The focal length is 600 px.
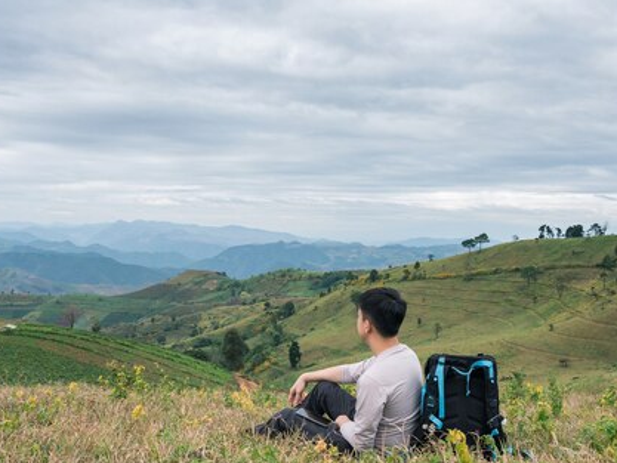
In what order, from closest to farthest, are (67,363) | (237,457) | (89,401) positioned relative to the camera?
(237,457) < (89,401) < (67,363)

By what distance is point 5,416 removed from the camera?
23.3ft

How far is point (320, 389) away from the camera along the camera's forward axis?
759 cm

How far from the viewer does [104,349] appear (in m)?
59.7

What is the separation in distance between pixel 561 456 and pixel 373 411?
6.39 ft

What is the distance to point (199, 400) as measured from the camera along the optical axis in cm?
1121

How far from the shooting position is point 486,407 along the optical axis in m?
6.32

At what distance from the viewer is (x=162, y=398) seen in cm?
1079

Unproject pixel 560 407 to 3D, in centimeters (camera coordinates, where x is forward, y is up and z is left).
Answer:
(986, -299, -427)

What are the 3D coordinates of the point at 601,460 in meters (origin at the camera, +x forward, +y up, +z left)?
(5.25, -2.09, -2.66)

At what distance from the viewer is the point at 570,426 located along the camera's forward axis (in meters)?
8.49

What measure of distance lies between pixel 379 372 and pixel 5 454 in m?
3.75

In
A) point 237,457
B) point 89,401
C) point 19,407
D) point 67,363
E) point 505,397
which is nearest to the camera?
point 237,457

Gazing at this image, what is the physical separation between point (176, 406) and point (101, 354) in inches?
2070

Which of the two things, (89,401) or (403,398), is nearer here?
(403,398)

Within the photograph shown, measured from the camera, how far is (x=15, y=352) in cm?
5324

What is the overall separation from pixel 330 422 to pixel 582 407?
24.7ft

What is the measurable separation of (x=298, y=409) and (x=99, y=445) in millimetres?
2723

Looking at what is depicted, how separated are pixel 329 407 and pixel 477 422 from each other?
77.4 inches

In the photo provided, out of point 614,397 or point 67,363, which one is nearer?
point 614,397

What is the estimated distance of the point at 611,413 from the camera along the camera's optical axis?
1031cm

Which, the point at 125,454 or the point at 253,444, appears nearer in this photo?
the point at 125,454

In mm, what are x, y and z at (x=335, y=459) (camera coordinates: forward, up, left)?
(5868, -2289, -268)
